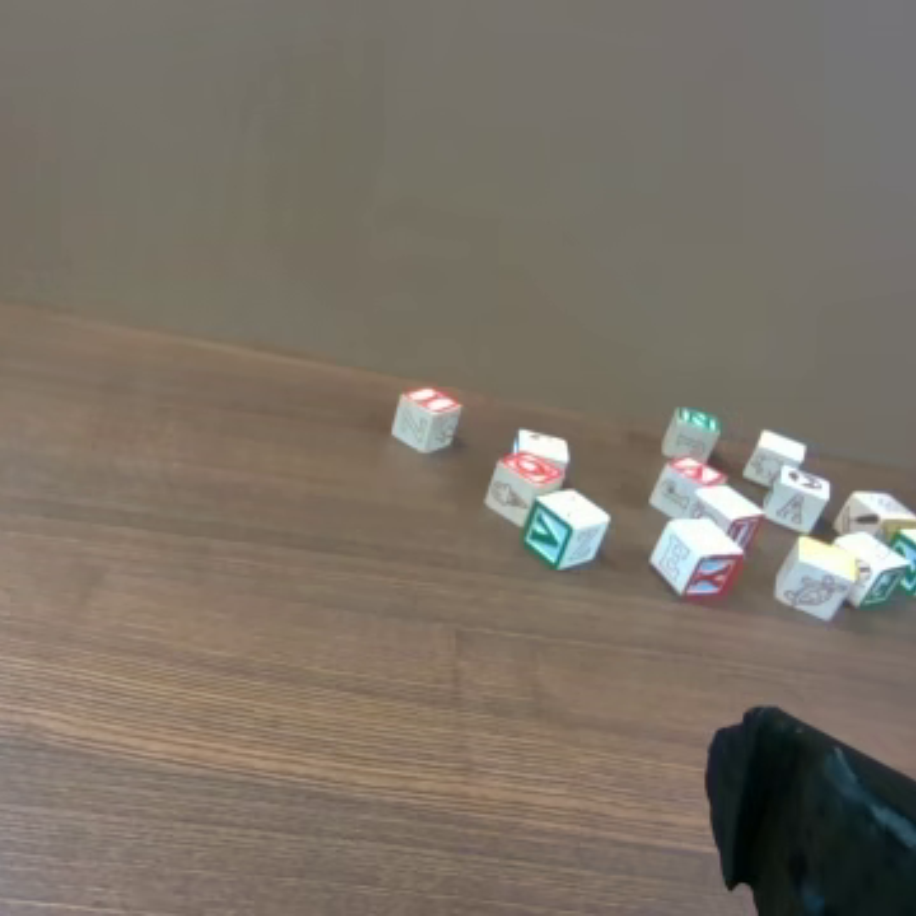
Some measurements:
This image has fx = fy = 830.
Forward distance along the tool axis, fingertips to the pale cube seen at (820, 568), in centimeters?

About 30.0 centimeters

Q: lateral offset of the pale cube seen at (820, 568) from the end effector's fingertips. (Unit: centimeters)

Right by 25.8 centimeters

